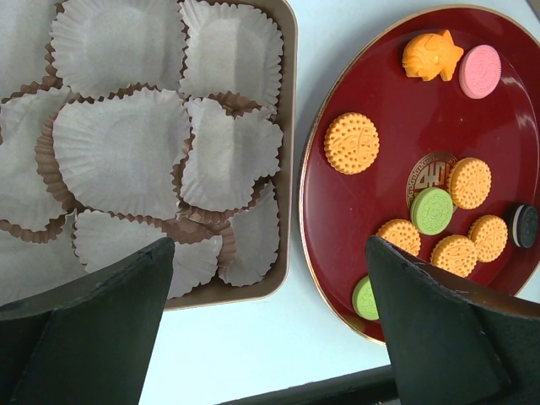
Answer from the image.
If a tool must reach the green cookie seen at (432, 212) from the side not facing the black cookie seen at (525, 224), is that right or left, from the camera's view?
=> left
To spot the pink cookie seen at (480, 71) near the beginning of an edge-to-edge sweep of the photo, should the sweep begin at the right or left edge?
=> right
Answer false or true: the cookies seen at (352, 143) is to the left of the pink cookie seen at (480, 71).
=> true
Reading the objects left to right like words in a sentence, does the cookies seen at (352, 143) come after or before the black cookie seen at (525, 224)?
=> before
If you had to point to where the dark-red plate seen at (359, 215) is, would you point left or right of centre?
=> right
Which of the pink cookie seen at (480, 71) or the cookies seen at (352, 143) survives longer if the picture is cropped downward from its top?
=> the cookies
